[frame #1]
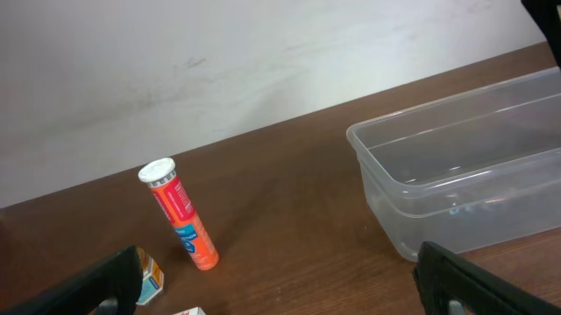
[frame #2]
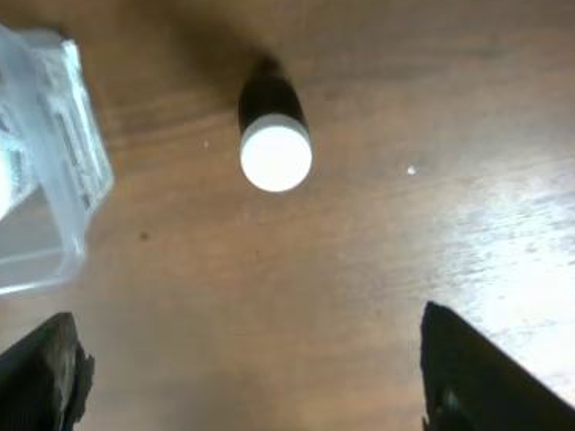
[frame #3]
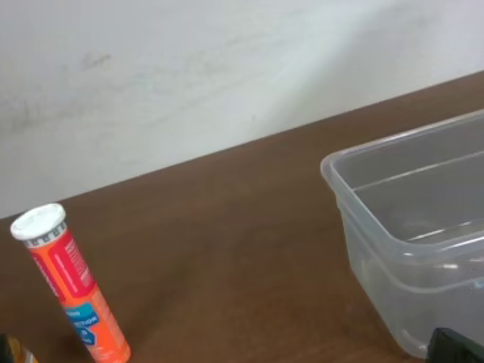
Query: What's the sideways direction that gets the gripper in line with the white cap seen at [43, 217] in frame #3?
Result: Left
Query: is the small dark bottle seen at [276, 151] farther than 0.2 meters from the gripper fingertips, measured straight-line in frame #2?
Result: Nope
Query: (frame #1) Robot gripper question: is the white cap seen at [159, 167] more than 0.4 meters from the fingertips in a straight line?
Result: Nope
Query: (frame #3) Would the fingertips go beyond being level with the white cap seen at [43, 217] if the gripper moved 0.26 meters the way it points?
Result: Yep
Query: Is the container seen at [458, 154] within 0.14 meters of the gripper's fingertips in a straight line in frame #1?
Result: Nope
